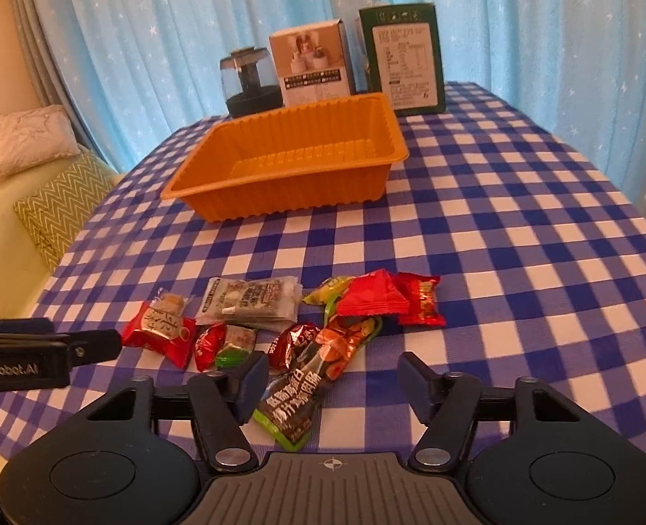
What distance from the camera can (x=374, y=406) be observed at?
0.20m

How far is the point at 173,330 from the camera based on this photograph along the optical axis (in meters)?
0.26

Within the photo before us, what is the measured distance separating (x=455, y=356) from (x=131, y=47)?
136.9 centimetres

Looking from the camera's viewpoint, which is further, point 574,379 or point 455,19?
point 455,19

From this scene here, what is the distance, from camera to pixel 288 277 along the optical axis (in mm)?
280

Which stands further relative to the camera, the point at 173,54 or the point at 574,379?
the point at 173,54

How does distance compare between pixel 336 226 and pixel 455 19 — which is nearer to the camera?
pixel 336 226

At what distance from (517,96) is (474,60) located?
0.17 metres

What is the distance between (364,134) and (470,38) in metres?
0.49

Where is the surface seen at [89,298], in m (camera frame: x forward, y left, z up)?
(0.348, 0.290, -0.042)

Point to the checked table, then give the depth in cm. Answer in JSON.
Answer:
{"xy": [493, 253], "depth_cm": 27.7}

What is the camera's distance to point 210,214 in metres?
0.39

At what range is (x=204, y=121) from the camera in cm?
82.6

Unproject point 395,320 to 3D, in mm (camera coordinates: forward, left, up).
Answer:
(247, -53, -43)

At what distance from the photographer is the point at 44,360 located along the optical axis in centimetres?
11.3

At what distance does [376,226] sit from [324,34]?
1.412 ft

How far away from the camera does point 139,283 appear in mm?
348

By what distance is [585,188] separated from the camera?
319 millimetres
